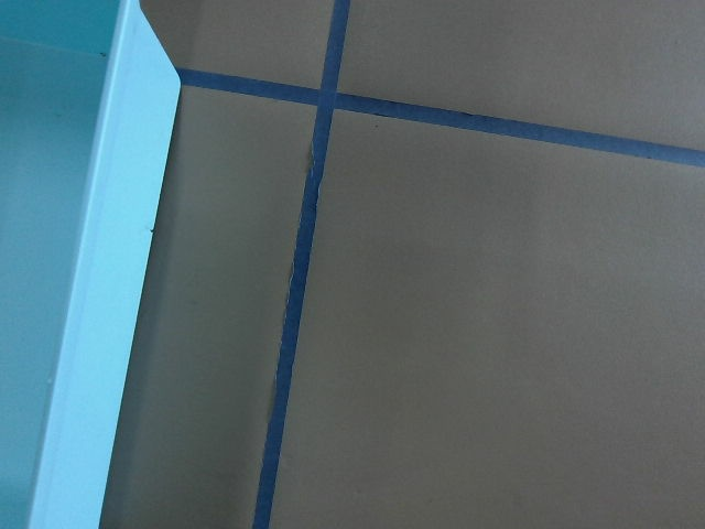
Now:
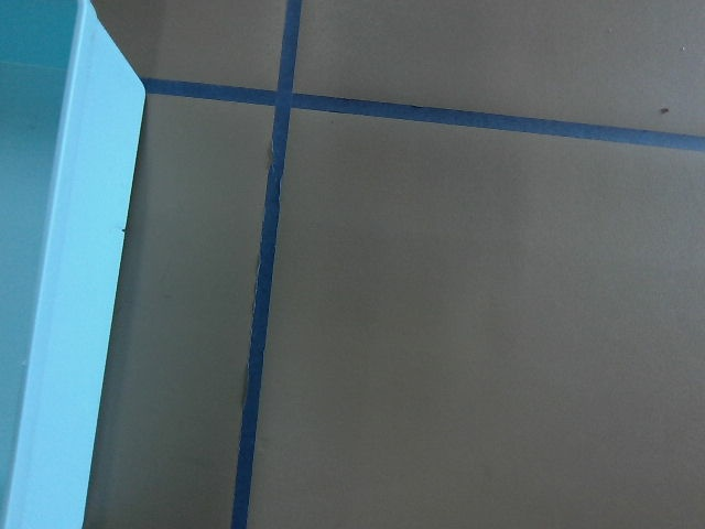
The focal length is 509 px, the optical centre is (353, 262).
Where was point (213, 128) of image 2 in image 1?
[250, 126]
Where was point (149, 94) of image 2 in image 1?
[184, 85]
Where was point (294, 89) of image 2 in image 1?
[338, 89]
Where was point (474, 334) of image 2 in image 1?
[513, 358]
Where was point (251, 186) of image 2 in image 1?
[288, 190]
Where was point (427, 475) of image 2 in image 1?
[456, 502]
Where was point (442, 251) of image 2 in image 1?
[485, 270]
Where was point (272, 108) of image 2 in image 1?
[314, 108]
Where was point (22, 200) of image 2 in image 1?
[46, 192]
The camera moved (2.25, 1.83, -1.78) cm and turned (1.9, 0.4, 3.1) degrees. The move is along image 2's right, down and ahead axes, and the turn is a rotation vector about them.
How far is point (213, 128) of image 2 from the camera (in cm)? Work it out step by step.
In image 1: (250, 126)
Lens distortion: small
Corrected for the turn = (250, 126) rotated by (-1.9, -0.4, -3.1) degrees = (240, 150)
Shift in x = 240 - 213 = 27 px
Pixels from centre = 240 - 353 = -113 px
Depth = (focal length · move right - pixels from centre · move ahead) / shift = (509 · 2.25 - (-113) · (-1.78)) / 27 = (1145.25 - 201.14) / 27 = 944.11 / 27 = 35.0 cm
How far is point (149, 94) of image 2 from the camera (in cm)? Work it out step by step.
In image 1: (184, 85)
Lens distortion: small
Corrected for the turn = (184, 85) rotated by (-1.9, -0.4, -3.1) degrees = (173, 113)
Shift in x = 173 - 149 = 24 px
Pixels from centre = 173 - 353 = -180 px
Depth = (focal length · move right - pixels from centre · move ahead) / shift = (509 · 2.25 - (-180) · (-1.78)) / 24 = (1145.25 - 320.4) / 24 = 824.85 / 24 = 34.4 cm
